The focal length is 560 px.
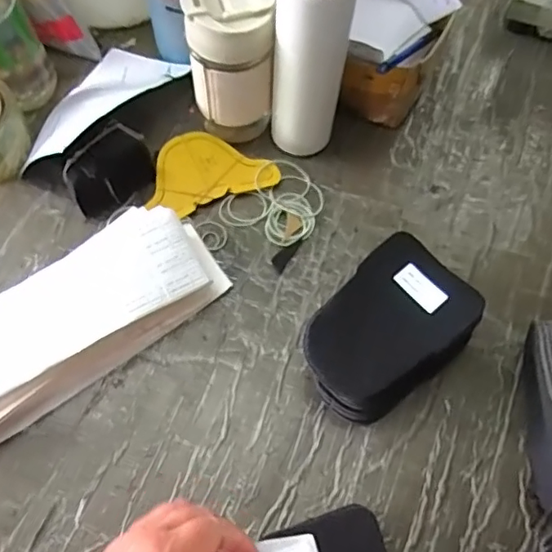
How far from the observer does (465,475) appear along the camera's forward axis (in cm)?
47.2

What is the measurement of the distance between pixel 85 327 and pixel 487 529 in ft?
1.209

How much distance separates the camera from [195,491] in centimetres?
46.0

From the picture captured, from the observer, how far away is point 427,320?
0.446 meters

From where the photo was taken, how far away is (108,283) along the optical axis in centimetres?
48.7

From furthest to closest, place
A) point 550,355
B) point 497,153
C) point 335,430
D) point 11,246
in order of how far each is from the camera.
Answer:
point 497,153 → point 11,246 → point 335,430 → point 550,355

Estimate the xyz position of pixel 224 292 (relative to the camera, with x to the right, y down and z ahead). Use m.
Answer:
(-0.049, 0.016, 0.531)

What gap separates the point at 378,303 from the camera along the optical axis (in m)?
0.452

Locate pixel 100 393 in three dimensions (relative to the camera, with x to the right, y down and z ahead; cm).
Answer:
(-15.6, 10.4, 48.9)

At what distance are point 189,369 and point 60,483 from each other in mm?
141

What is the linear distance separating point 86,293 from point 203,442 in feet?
0.538

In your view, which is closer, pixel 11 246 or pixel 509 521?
pixel 509 521

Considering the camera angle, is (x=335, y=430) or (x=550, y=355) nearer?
(x=550, y=355)

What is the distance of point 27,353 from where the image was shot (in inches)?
18.26

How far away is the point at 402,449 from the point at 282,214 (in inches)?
9.75

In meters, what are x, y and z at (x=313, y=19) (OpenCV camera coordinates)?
(0.029, -0.199, 0.438)

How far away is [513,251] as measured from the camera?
559mm

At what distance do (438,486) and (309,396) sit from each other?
5.00 inches

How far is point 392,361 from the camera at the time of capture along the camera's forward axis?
1.426 ft

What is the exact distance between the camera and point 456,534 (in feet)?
1.479

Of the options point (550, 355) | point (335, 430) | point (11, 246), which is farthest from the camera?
point (11, 246)

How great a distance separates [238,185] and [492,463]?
34.6 centimetres

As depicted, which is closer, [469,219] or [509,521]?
[509,521]
